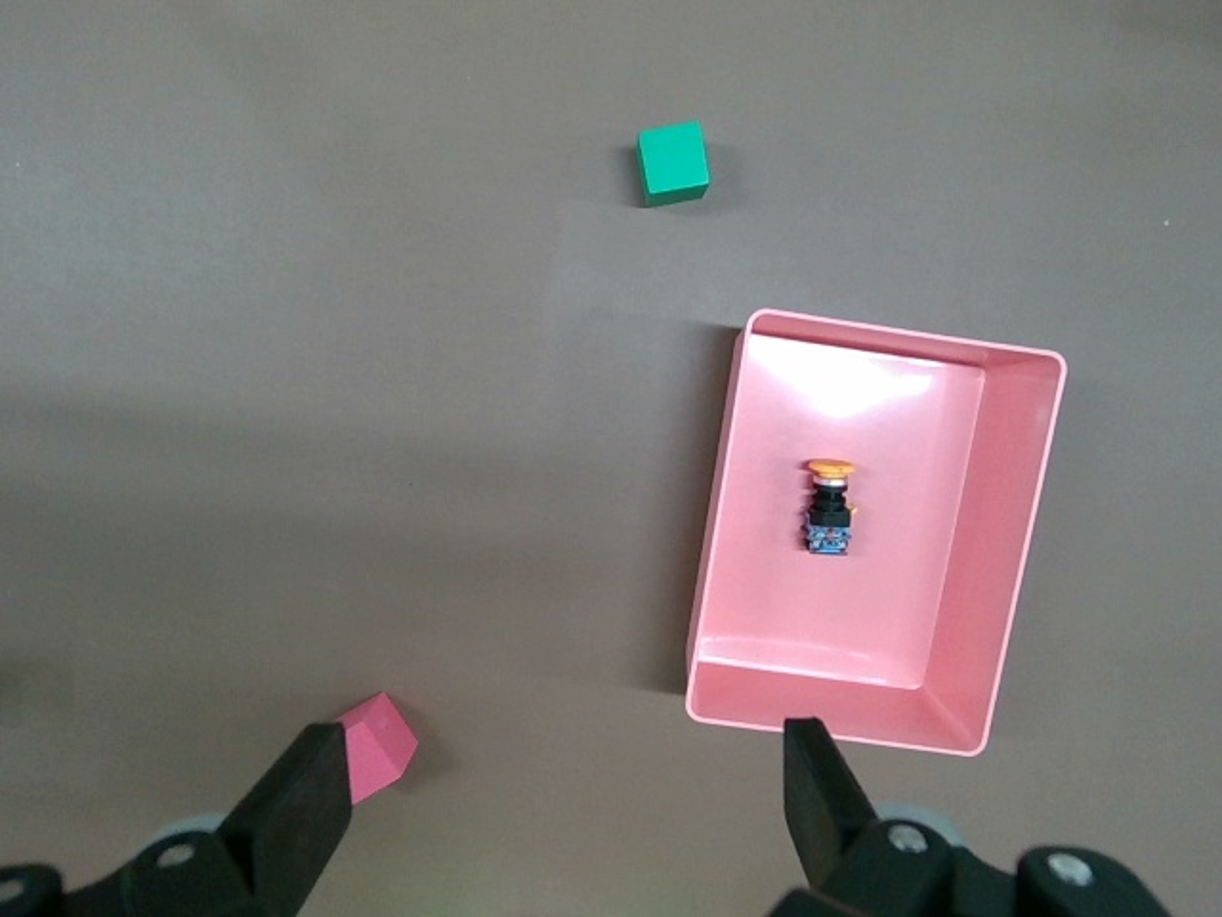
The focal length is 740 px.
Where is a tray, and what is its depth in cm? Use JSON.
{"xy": [713, 516], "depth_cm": 61.4}
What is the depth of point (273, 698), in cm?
68.1
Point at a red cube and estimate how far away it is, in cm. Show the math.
Location: (373, 744)
Edges: (350, 711), (392, 784)
Size in the image = √((392 − 350)² + (784 − 711)²) = 84 px
Actual size ≈ 7.2 cm
Distance = focal length × actual size ÷ size in the image = 740 × 7.2 ÷ 84 = 63.4 cm
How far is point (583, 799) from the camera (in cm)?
69.3
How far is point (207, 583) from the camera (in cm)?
66.8
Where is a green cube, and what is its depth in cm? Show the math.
Location: (671, 165)
Edges: (640, 169), (708, 158)
Size in the image = √((708 − 640)² + (169 − 158)²) = 69 px
Actual size ≈ 5.3 cm
Distance = focal length × actual size ÷ size in the image = 740 × 5.3 ÷ 69 = 56.8 cm
